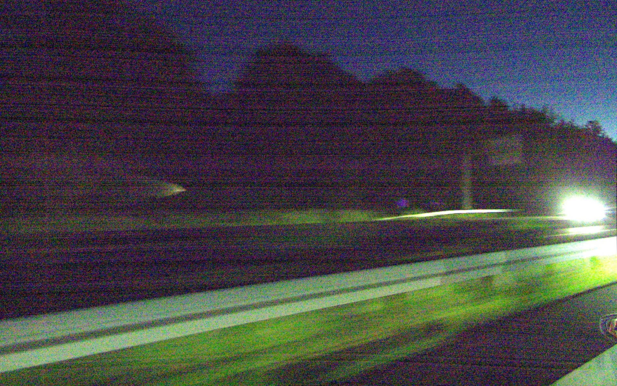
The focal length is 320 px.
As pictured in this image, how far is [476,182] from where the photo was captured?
144 feet

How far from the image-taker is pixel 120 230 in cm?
1690

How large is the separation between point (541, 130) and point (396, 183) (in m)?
39.4

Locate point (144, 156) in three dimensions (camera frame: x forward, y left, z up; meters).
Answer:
(23.17, 12.18, 2.74)

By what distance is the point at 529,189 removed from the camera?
2011 inches

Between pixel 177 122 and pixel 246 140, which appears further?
pixel 246 140

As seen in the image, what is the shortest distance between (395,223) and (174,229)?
50.1 ft

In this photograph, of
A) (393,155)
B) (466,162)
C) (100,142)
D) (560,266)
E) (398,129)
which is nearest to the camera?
(560,266)

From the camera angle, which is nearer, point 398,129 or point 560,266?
point 560,266

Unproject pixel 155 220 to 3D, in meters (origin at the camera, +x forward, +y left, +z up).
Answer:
(20.08, 9.90, -1.54)

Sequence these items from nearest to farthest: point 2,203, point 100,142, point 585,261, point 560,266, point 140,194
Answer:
point 560,266 → point 585,261 → point 2,203 → point 100,142 → point 140,194

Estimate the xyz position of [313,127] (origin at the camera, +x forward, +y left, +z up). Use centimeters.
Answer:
(2906, -27, 600)

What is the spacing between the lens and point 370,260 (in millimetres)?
4978

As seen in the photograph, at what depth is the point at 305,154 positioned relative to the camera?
29.3 m

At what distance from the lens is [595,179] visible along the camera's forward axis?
68116mm

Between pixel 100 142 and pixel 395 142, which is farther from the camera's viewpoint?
pixel 395 142

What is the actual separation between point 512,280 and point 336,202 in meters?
24.4

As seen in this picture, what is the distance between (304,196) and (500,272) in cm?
2549

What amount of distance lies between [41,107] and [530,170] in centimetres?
6117

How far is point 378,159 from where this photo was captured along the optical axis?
35.3 metres

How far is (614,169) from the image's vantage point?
230ft

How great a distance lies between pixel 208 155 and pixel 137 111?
583 cm

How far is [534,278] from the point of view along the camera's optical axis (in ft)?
19.0
